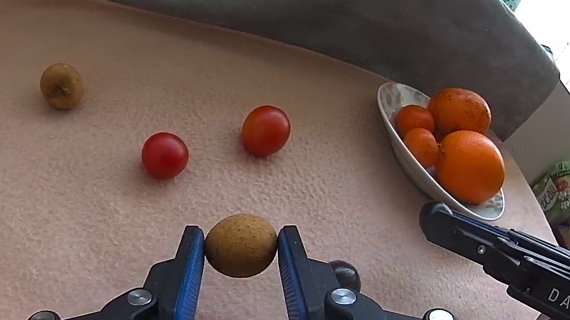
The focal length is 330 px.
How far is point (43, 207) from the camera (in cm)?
13.4
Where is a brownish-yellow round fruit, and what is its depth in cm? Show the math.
Pixel: (240, 247)
Edges: (240, 214), (240, 277)
Size in pixels = 277 − 214 = 63 px
Actual size ≈ 2.3 cm
Distance from the camera = focal length × actual size / size in pixels = 330 × 2.3 / 63 = 12.0 cm
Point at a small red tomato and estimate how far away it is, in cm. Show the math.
Pixel: (266, 127)
Edges: (266, 105), (266, 156)
Size in pixels = 156 − 105 = 51 px
Actual size ≈ 3.2 cm
Distance from the camera = focal length × actual size / size in pixels = 330 × 3.2 / 51 = 20.7 cm
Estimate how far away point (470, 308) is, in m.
0.178
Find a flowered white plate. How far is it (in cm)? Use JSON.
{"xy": [393, 96], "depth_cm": 30.8}
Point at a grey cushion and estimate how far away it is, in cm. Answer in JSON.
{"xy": [387, 3], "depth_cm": 26.9}
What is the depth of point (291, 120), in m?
0.250
